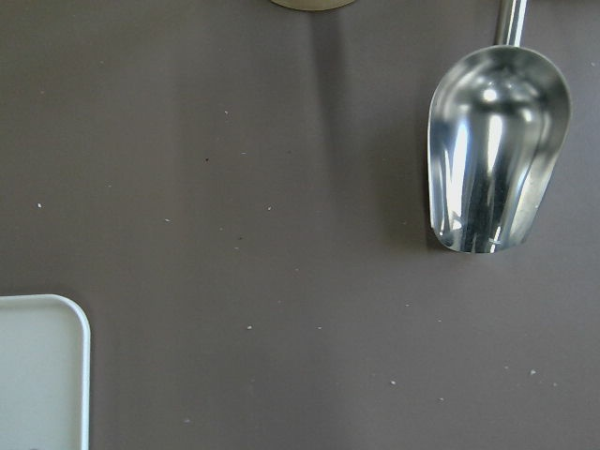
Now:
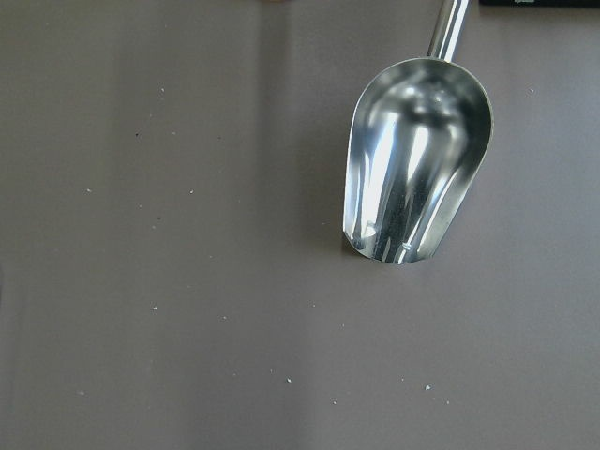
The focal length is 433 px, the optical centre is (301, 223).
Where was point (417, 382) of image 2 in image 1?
[521, 368]
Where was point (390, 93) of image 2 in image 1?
[460, 86]
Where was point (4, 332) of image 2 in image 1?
[103, 369]
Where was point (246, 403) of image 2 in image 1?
[354, 410]
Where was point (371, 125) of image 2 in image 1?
[446, 119]
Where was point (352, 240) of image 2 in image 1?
[441, 236]
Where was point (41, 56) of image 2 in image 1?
[100, 94]
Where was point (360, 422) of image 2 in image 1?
[471, 415]
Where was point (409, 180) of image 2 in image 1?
[489, 169]
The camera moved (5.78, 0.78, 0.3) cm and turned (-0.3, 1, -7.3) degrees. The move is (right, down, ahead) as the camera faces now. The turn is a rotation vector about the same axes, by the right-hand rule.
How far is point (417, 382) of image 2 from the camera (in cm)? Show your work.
Same point in image 1: (521, 368)
Lens distortion: small
Corrected for the turn = (521, 368) rotated by (0.3, -1, 7.3) degrees = (491, 390)
Shift in x = 491 − 417 = 74 px
Pixels from centre = 491 − 301 = 190 px
Depth = (focal length × move right − pixels from centre × move ahead) ÷ shift = (433 × 5.78 − 190 × 0.3) ÷ 74 = (2502.74 − 57) ÷ 74 = 2445.74 ÷ 74 = 33.1 cm
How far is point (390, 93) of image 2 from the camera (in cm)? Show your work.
Same point in image 1: (460, 86)
Lens distortion: small
Corrected for the turn = (460, 86) rotated by (0.3, -1, 7.3) degrees = (468, 105)
Shift in x = 468 − 390 = 78 px
Pixels from centre = 468 − 301 = 167 px
Depth = (focal length × move right − pixels from centre × move ahead) ÷ shift = (433 × 5.78 − 167 × 0.3) ÷ 78 = (2502.74 − 50.1) ÷ 78 = 2452.64 ÷ 78 = 31.4 cm
